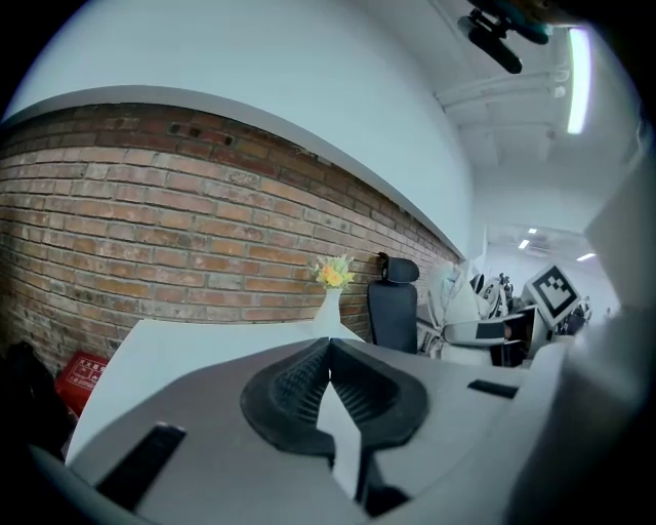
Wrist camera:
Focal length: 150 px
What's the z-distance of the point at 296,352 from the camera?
8.5 cm
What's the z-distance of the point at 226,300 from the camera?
47.4 cm
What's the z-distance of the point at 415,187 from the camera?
76.3 cm
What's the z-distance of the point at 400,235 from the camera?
97.3 cm
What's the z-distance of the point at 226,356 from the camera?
33.8 cm
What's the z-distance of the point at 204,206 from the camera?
39.2 cm
